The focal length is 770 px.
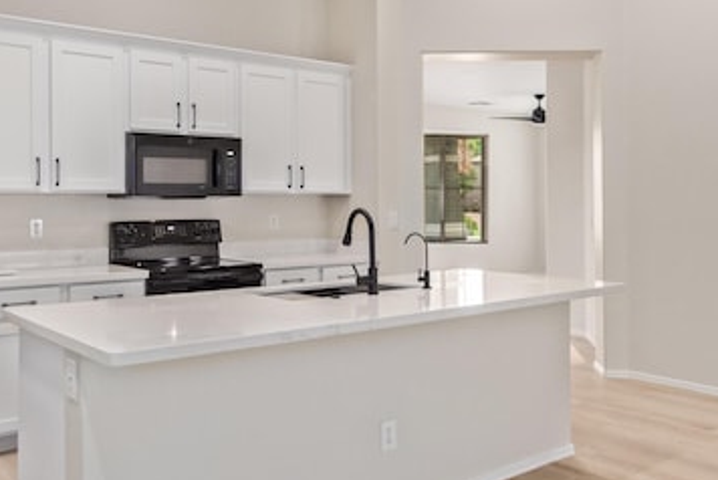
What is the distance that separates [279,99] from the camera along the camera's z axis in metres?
5.26

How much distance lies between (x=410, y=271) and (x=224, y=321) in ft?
10.3

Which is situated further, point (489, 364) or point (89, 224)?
point (89, 224)

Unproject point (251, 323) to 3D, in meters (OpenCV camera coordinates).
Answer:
(-0.33, 0.26, 2.47)

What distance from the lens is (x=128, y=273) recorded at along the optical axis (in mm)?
4336

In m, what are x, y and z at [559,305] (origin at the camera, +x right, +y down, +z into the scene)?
(0.98, 0.32, 3.71)

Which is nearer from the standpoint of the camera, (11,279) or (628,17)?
(11,279)

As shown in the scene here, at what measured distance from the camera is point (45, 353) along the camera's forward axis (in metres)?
2.57

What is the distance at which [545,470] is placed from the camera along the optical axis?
353 centimetres

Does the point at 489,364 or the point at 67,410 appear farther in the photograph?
the point at 489,364

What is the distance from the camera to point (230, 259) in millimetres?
5313

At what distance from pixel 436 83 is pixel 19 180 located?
5976 millimetres

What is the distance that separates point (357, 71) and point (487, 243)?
681 centimetres

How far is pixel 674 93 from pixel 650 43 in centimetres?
40

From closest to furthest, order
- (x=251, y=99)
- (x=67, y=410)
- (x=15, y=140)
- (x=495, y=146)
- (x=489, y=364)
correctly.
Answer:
(x=67, y=410)
(x=489, y=364)
(x=15, y=140)
(x=251, y=99)
(x=495, y=146)

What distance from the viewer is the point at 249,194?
5.37 metres

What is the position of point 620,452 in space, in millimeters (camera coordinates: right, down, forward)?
(1287, 1043, 3780)

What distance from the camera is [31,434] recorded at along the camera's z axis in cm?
274

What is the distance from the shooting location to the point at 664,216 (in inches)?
201

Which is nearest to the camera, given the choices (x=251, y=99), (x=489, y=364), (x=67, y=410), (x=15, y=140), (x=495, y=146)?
(x=67, y=410)

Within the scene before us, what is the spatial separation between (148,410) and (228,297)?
2.49ft

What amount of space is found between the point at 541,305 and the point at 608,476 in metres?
0.81

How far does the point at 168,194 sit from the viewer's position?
4.72 m
